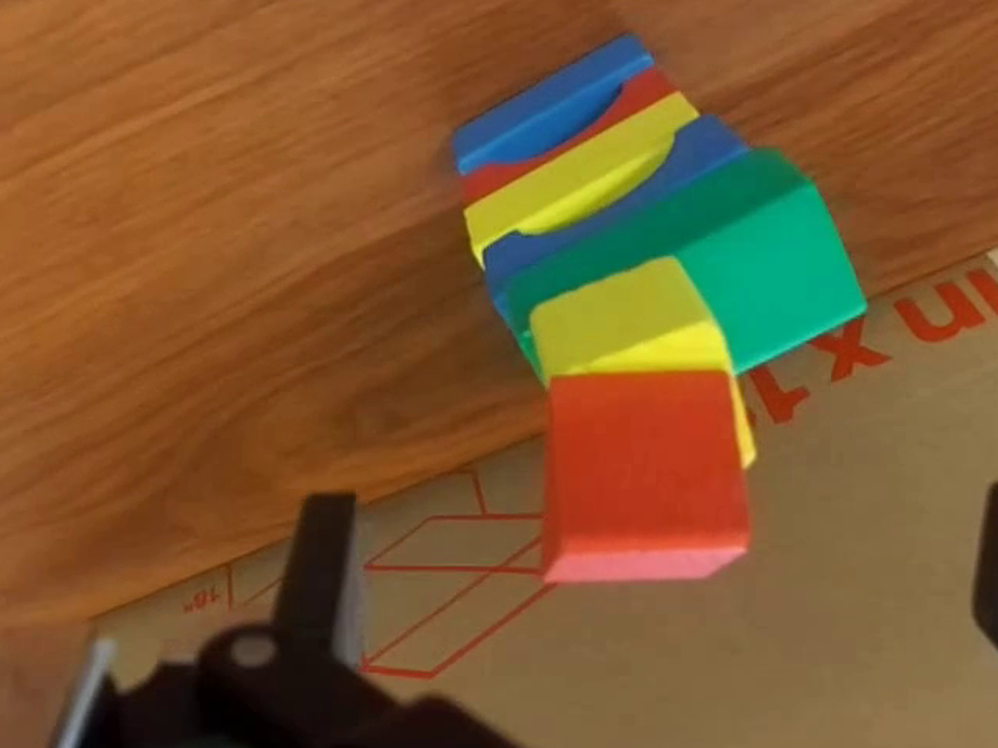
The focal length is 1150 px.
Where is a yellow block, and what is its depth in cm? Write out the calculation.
Position in the image: (602, 169)
Edge pixels: (471, 242), (694, 119)
Apparent size = sqrt((694 - 471)**2 + (242 - 119)**2) = 255 px
True size ~ 5.9 cm
Depth = focal length * true size / apparent size = 1150 * 5.9 / 255 = 26.6 cm
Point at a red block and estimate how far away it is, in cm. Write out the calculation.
Position in the image: (644, 473)
Edge pixels: (642, 374), (646, 579)
Apparent size = sqrt((646 - 642)**2 + (579 - 374)**2) = 205 px
True size ~ 3.4 cm
Depth = focal length * true size / apparent size = 1150 * 3.4 / 205 = 19.1 cm
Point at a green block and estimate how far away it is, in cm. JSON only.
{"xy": [748, 235], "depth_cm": 20.9}
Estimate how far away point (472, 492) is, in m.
0.412
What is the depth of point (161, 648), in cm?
41.4
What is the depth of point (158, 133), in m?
0.334
